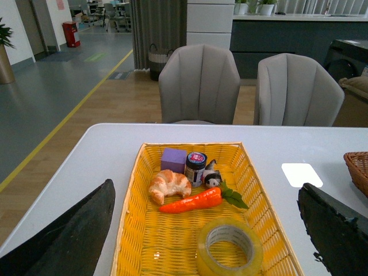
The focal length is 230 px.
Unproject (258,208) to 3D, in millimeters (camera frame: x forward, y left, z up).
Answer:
(479, -158, -142)

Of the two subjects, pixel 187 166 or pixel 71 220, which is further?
pixel 187 166

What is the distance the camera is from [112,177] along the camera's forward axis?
620 millimetres

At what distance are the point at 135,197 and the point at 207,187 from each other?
0.184 meters

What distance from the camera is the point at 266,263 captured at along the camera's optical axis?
0.406m

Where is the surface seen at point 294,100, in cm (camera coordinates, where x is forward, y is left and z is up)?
(108.8, -52.9, 19.5)

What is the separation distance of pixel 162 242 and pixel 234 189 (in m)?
0.224

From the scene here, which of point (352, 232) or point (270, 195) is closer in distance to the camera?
point (352, 232)

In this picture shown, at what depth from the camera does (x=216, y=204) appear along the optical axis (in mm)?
511

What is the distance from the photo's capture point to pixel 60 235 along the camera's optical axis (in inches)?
2.62

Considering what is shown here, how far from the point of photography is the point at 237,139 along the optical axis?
2.621 feet

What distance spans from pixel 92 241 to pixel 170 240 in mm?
400

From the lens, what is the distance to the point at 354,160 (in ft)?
2.040

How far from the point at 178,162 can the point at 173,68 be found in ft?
2.206

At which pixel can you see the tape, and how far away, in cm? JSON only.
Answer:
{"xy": [229, 247], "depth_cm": 44.1}

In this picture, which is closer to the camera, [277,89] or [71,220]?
[71,220]

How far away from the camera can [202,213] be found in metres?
0.507

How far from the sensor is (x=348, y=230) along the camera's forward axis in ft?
0.240
